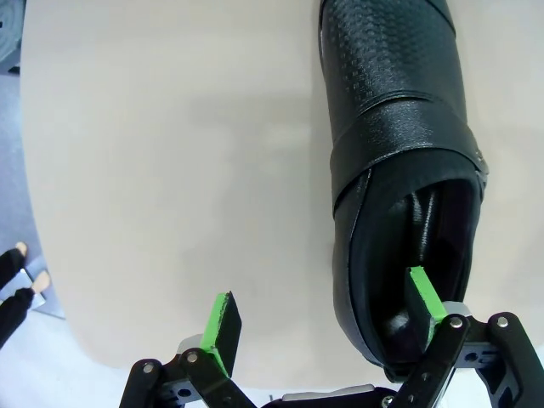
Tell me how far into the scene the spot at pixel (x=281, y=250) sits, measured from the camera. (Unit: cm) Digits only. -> 22.3
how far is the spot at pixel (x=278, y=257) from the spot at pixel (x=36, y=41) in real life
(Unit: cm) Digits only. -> 26.4
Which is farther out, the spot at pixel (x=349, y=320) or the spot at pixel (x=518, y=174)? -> spot at pixel (x=518, y=174)
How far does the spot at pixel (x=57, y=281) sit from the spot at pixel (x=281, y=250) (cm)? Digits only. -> 21.9
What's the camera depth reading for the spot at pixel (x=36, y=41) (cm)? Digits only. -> 16.6
